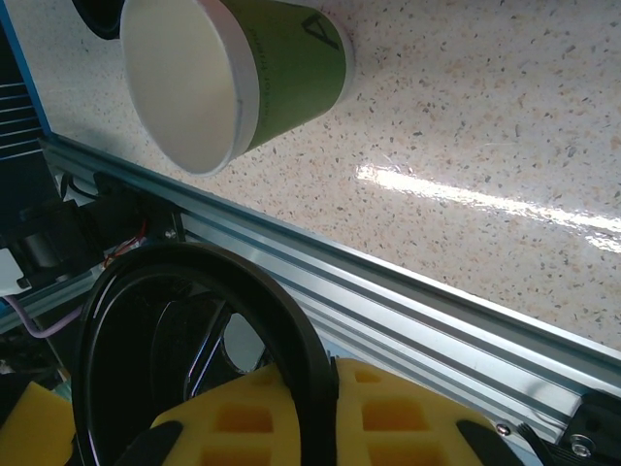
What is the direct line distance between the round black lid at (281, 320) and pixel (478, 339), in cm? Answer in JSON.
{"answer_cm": 22.3}
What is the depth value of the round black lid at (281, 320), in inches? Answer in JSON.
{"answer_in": 3.3}
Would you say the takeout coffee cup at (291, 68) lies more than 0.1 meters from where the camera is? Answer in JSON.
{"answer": true}
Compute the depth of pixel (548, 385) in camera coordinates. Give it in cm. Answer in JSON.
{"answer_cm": 24.3}
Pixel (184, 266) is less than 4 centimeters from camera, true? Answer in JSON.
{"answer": false}
